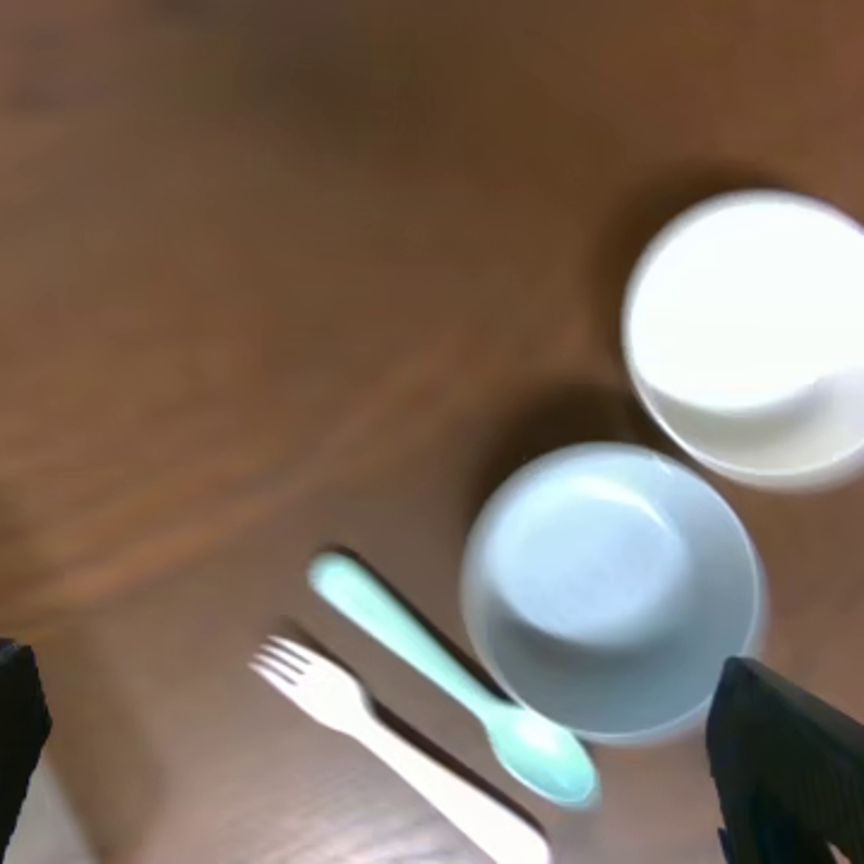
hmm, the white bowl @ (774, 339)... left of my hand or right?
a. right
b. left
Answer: a.
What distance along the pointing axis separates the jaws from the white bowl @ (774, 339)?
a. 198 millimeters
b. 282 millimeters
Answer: b.
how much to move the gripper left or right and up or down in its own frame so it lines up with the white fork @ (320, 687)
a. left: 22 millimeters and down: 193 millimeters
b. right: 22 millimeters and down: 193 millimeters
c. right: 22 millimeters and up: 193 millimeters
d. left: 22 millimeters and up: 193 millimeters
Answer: a.
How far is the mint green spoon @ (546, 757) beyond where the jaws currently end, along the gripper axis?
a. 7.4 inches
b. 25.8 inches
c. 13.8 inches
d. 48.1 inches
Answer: a.
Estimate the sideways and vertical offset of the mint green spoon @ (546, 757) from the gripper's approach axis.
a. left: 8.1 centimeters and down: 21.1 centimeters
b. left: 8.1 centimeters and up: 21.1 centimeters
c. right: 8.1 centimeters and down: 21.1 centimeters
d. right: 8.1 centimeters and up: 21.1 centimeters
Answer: c.
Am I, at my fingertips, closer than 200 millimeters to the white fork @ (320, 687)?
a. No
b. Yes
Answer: a.
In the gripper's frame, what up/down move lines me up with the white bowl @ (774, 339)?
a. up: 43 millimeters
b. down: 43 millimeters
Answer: b.
